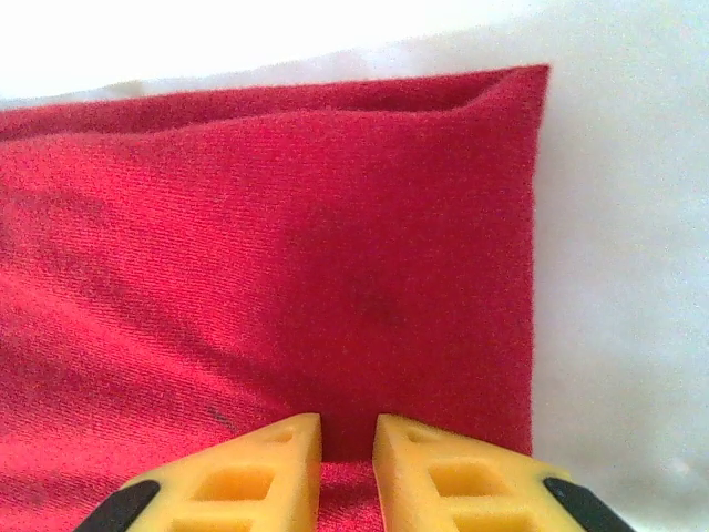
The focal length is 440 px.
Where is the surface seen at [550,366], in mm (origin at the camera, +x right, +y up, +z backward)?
(36, -18, -80)

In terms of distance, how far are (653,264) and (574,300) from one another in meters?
0.01

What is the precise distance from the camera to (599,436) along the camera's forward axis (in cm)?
8.0

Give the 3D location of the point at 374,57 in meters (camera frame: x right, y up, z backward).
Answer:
(0.004, 0.040, -0.081)

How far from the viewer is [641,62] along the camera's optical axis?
67 mm

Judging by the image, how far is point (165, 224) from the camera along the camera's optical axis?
9.0cm

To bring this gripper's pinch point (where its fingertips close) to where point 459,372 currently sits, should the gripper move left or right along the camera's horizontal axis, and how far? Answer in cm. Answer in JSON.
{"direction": "right", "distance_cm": 1.9}

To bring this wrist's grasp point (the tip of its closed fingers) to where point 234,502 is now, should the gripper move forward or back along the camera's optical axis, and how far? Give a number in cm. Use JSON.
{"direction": "back", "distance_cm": 3.4}

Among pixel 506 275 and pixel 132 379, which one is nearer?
pixel 506 275

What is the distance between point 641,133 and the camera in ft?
0.22

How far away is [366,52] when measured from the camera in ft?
0.27

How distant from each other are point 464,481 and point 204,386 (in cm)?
5.5

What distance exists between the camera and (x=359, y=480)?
0.09 m

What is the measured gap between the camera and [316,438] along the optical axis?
80mm

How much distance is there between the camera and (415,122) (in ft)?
0.25

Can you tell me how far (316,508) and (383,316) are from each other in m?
0.04

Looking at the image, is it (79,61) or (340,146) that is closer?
(340,146)

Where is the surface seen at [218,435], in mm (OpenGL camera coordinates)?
(-29, -36, -94)

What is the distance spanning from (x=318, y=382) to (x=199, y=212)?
4.2 centimetres

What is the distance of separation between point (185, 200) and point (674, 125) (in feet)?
0.28

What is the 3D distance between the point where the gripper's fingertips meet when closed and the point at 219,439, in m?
0.03

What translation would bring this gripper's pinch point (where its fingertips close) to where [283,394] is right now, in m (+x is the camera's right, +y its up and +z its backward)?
(-0.015, 0.010, 0.004)

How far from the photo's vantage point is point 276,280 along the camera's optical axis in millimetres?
87

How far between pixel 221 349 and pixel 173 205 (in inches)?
1.23
